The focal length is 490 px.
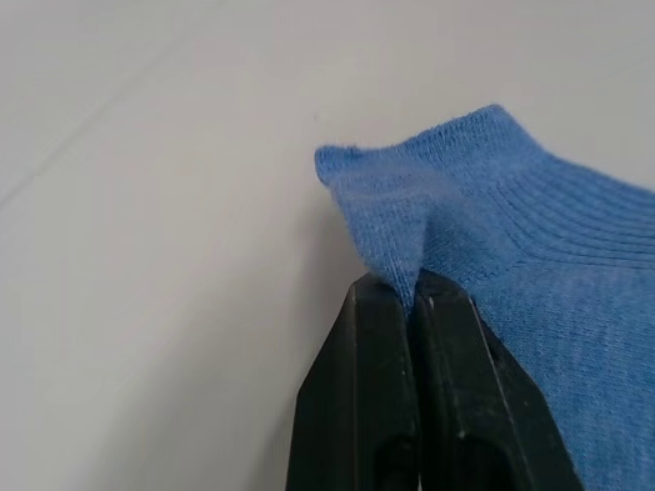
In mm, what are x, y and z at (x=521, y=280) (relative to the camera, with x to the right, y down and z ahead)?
(43, 8, 108)

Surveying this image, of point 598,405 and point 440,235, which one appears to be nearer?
point 598,405

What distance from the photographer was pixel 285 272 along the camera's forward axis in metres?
0.142

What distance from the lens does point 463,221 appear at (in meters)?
0.113

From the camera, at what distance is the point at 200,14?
0.243 m

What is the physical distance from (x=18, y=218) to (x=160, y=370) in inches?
3.39

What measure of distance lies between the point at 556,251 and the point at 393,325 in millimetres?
63

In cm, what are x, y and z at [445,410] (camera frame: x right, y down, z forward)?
(1.4, 2.0, 5.8)

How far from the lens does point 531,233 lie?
0.118 metres

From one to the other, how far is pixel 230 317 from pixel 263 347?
14 mm

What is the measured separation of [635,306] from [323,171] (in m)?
0.078

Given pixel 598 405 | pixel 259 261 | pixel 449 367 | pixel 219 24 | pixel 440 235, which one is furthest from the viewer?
pixel 219 24

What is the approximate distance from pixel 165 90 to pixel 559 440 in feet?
0.652

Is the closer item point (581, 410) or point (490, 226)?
point (581, 410)

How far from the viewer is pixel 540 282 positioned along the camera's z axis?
0.106 meters

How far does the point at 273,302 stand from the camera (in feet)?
0.452

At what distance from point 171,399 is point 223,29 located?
0.177 metres

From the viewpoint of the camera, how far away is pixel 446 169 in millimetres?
131

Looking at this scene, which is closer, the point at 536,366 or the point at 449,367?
the point at 449,367

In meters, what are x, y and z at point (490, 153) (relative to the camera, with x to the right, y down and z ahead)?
(0.045, -0.025, 0.133)

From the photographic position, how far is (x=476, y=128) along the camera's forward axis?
0.136 metres

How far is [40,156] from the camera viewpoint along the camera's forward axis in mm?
191

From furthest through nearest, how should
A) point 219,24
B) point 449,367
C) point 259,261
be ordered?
1. point 219,24
2. point 259,261
3. point 449,367
